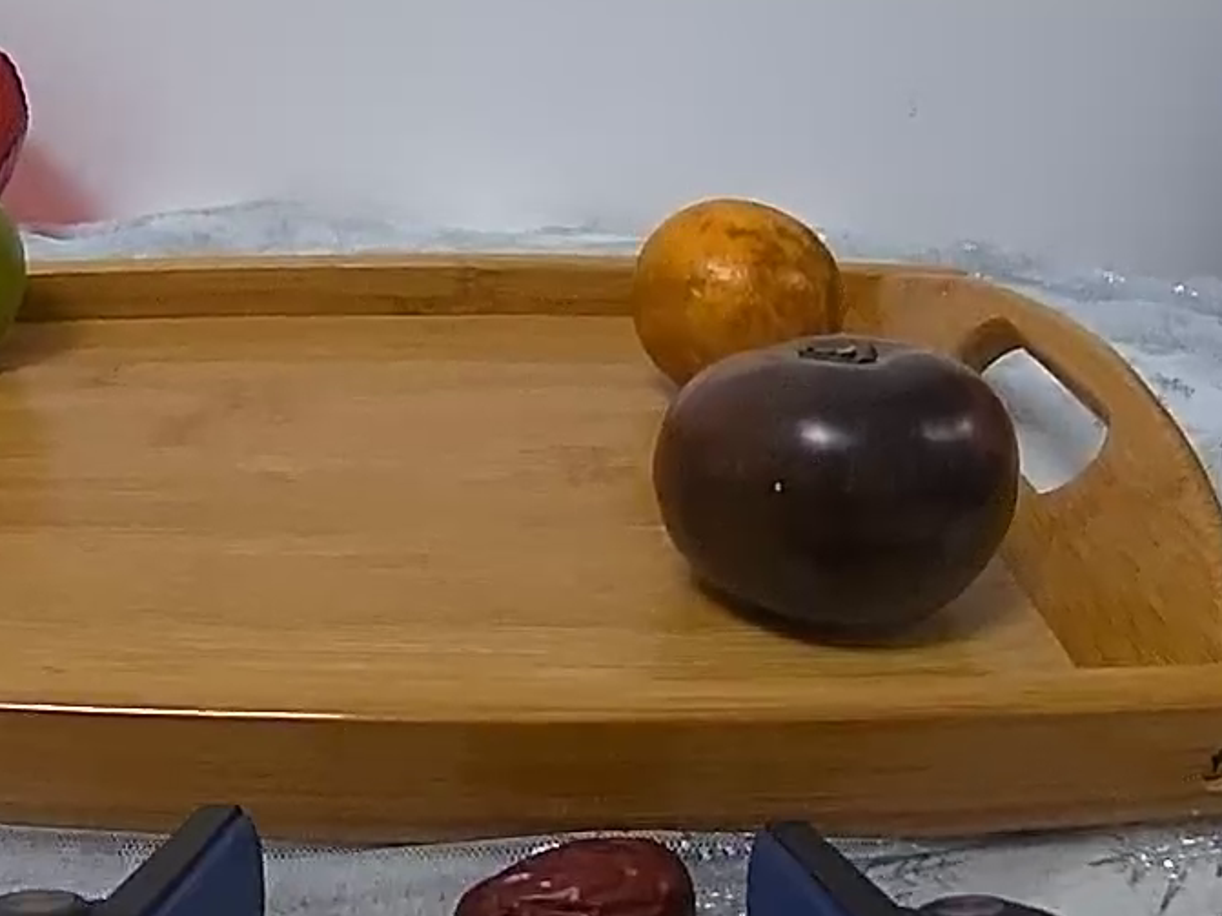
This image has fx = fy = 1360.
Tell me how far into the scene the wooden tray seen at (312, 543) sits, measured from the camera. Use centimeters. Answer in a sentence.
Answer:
The camera sees the wooden tray seen at (312, 543) at a depth of 27.0 cm.
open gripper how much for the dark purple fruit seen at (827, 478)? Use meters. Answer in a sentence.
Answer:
A gripper closing on the dark purple fruit seen at (827, 478) needs an opening of about 0.063 m.
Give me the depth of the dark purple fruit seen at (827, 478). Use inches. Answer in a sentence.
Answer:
Looking through the camera, the dark purple fruit seen at (827, 478) is about 8.5 in away.
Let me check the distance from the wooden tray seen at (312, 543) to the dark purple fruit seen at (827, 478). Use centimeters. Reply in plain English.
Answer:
Straight-line distance, the wooden tray seen at (312, 543) to the dark purple fruit seen at (827, 478): 10.6 cm.
